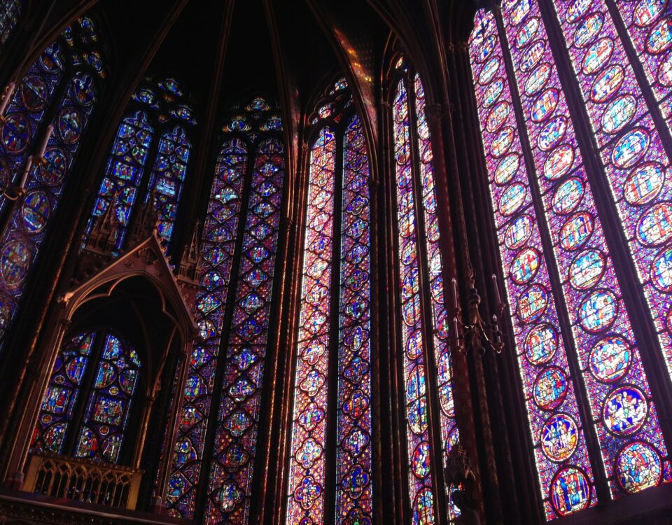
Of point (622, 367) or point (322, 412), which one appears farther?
point (322, 412)

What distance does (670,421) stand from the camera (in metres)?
6.59

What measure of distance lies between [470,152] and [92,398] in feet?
24.5

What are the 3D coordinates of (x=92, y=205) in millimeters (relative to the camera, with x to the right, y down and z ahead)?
(-4653, -1091, 13438)

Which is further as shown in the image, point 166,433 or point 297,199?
point 297,199

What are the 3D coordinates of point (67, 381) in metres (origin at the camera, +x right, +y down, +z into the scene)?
(-4.55, 2.01, 11.90)

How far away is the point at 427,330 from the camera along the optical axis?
34.7 ft

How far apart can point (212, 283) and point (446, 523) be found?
704 centimetres

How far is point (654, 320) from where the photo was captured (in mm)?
7219

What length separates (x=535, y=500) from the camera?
7746 mm

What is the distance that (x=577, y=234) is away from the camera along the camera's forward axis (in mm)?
8562

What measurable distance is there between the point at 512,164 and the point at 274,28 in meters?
7.71

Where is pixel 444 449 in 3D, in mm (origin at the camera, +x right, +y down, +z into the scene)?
(1447, 2496, 9398)

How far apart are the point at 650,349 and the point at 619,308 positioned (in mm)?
698

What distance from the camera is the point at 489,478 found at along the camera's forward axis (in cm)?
799

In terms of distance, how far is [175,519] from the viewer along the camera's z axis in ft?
30.3

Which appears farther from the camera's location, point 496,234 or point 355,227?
point 355,227

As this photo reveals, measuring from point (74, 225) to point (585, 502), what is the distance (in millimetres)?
9593

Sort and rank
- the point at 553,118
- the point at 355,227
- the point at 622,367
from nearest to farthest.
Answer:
the point at 622,367
the point at 553,118
the point at 355,227

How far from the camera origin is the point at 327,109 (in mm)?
15891

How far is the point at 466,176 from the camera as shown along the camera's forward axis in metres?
10.6

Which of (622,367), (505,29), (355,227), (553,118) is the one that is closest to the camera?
(622,367)

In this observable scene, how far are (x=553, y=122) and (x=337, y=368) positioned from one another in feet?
17.8
